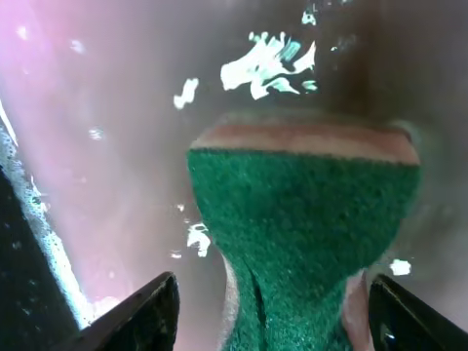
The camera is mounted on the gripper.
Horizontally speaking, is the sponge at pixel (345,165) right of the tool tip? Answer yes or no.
yes
